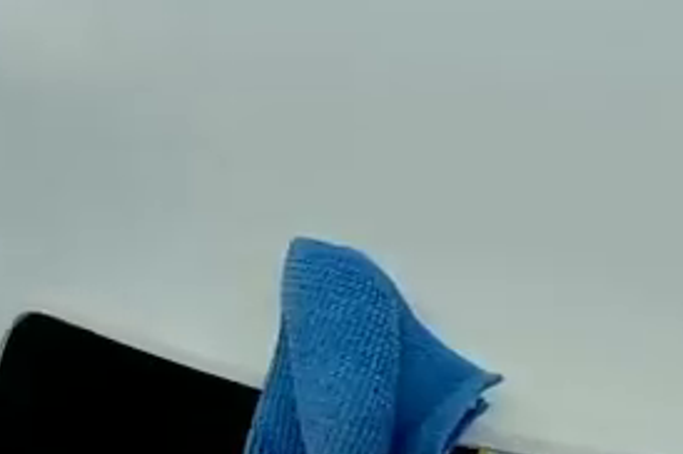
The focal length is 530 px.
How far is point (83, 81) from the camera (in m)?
0.225
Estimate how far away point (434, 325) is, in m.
0.145
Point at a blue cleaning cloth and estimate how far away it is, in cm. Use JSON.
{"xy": [367, 400], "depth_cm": 10.9}
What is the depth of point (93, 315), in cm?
17.4
